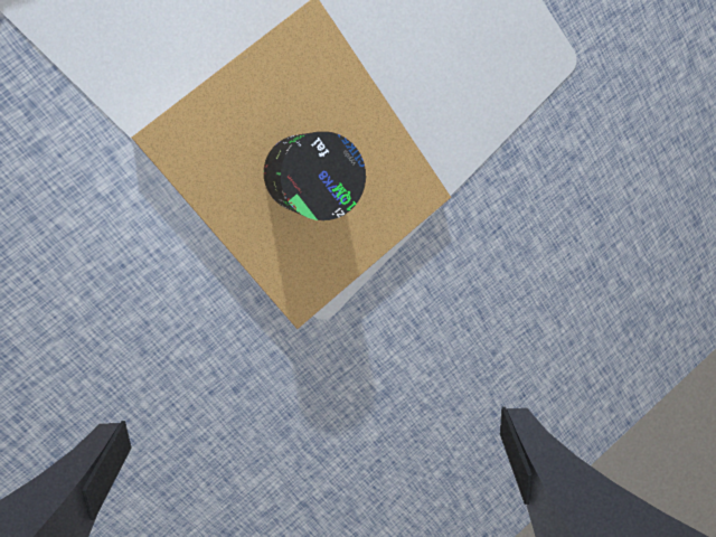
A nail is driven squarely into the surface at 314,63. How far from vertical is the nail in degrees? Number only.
0
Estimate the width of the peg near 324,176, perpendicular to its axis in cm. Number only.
4.8
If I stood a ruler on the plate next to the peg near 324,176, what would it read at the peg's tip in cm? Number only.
5.6
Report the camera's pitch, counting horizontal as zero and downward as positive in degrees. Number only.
69
